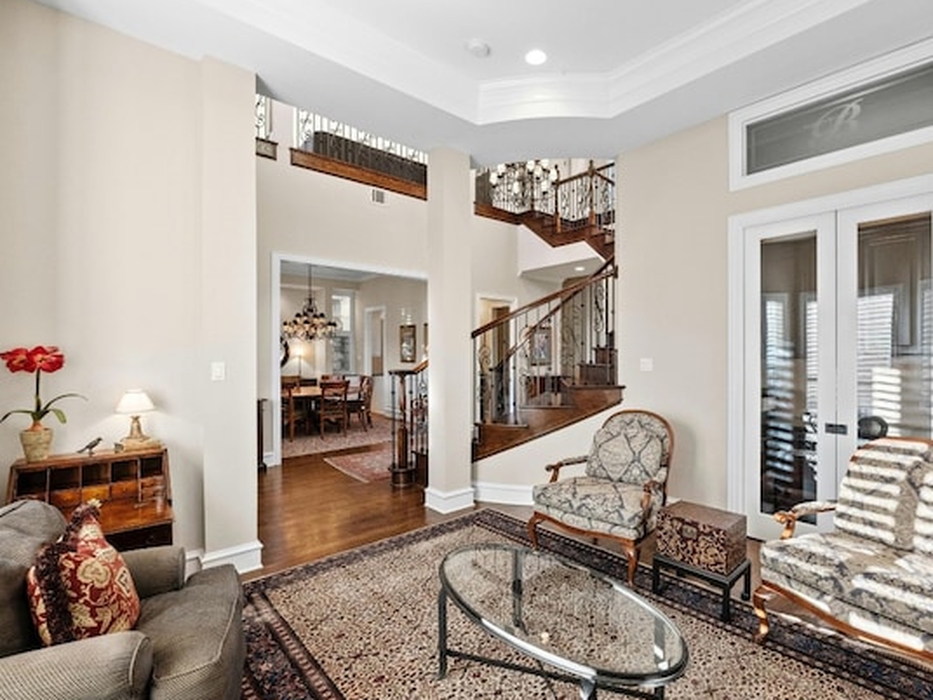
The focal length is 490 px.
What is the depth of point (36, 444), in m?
2.578
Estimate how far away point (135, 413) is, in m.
2.838
